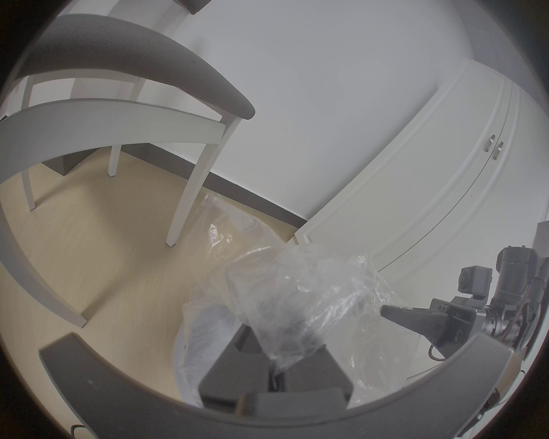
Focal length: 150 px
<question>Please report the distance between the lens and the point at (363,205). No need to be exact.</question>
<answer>22 inches</answer>
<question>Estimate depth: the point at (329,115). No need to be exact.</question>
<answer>23 inches</answer>
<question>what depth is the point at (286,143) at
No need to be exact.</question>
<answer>26 inches</answer>
